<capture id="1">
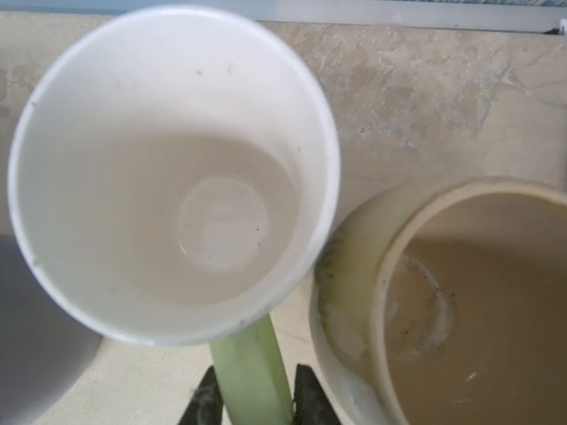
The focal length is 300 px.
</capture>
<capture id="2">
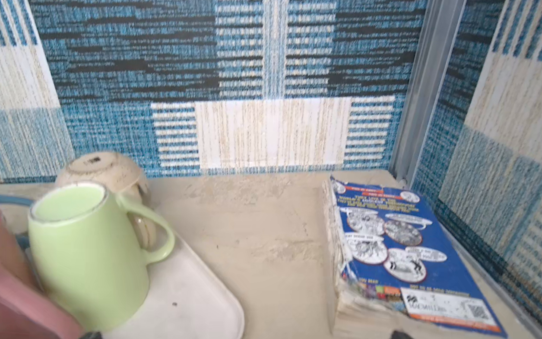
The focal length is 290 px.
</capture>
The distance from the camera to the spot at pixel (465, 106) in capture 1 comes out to 8 inches.
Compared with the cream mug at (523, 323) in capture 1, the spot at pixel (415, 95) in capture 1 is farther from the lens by 2 inches.
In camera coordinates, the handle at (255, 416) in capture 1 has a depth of 3 inches.
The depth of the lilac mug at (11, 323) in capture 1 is 4 inches.
